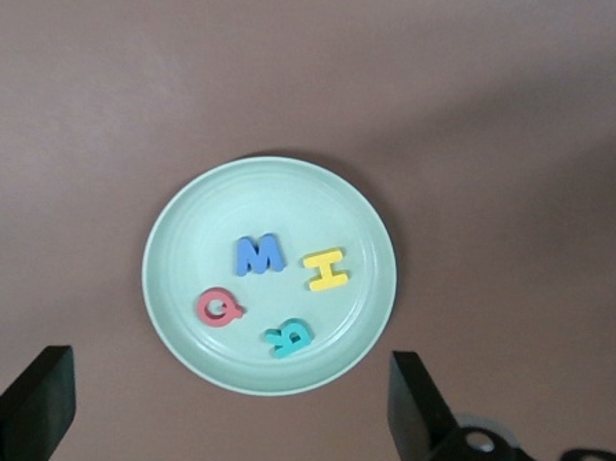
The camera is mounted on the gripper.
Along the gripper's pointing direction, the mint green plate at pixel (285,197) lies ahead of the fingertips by 27 cm.
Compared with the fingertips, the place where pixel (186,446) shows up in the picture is lower.
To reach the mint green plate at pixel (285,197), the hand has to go right.
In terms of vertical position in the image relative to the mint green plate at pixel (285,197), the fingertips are further down.
